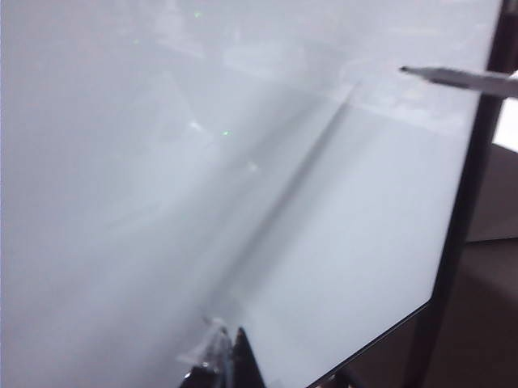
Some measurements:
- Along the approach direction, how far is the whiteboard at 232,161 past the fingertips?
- About 20.7 cm.
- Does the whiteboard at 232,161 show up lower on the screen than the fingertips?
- No.
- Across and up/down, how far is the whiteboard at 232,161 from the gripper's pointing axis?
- 2.0 cm to the left, 4.0 cm down.
